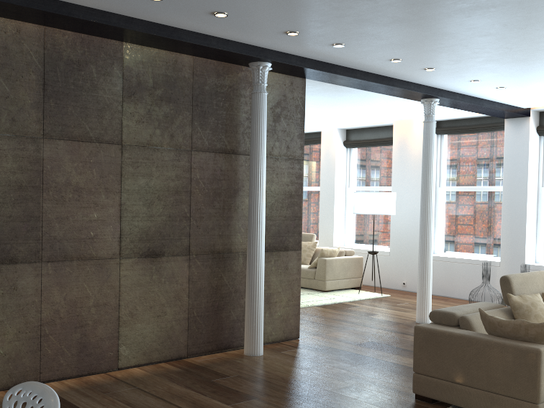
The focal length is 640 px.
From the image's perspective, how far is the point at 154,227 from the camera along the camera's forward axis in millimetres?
5818

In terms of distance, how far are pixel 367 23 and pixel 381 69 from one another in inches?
72.1

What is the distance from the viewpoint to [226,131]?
20.9 ft

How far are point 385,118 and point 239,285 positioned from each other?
5.54 m

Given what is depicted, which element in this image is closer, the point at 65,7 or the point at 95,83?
the point at 65,7

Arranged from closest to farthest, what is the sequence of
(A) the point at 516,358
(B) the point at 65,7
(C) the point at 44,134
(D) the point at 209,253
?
(A) the point at 516,358
(B) the point at 65,7
(C) the point at 44,134
(D) the point at 209,253

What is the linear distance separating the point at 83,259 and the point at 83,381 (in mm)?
1015

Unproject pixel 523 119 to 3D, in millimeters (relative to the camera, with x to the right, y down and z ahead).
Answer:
(3798, -1281, 9882)

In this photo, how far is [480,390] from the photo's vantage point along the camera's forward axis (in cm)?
464

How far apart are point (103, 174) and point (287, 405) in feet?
8.08

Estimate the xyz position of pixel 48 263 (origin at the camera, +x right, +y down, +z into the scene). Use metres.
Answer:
(-1.83, 0.48, 5.13)

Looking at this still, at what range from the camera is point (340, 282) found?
11044 mm

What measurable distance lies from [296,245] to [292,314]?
0.77m

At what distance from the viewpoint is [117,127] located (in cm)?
554

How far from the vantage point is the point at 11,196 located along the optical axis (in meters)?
4.92

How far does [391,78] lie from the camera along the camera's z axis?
7.48 meters

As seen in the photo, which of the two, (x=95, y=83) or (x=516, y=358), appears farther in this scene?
(x=95, y=83)

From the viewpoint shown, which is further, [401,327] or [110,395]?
[401,327]

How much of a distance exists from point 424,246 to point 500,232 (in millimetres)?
2762

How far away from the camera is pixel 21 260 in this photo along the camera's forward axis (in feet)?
16.3

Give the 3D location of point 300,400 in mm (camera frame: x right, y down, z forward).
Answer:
(219, 1521, 4922)

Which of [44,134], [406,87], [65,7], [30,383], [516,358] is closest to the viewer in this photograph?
[30,383]

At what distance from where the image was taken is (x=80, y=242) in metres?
5.32
